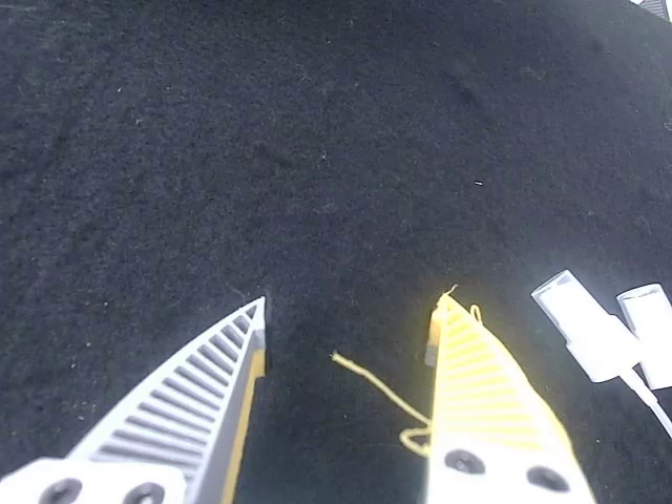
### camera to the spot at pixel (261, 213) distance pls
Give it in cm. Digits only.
17.8

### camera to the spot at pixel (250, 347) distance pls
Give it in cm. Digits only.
11.4

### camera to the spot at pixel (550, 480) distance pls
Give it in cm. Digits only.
7.4

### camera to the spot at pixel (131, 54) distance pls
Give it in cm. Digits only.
18.7

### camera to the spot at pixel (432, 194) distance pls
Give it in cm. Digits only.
20.5

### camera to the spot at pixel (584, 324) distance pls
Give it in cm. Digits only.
19.0

